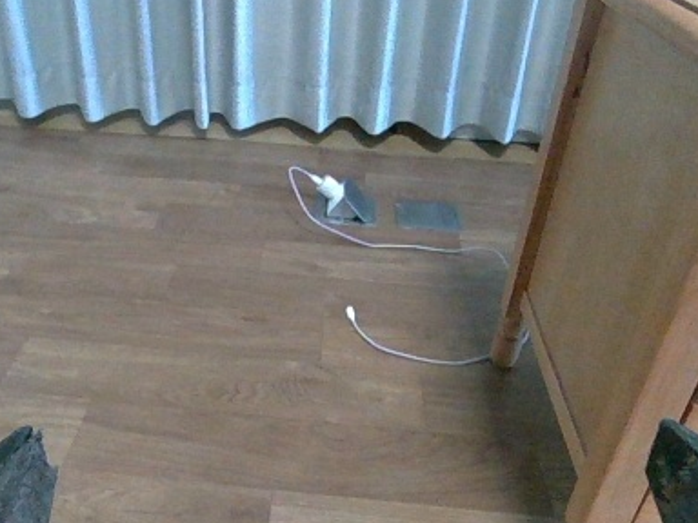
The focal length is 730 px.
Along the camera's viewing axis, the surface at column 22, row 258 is 1.19 metres out.
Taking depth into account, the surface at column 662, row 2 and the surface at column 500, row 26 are 1.23 metres apart.
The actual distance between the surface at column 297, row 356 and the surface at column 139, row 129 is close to 0.98 metres.
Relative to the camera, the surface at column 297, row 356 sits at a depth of 1.03 metres.
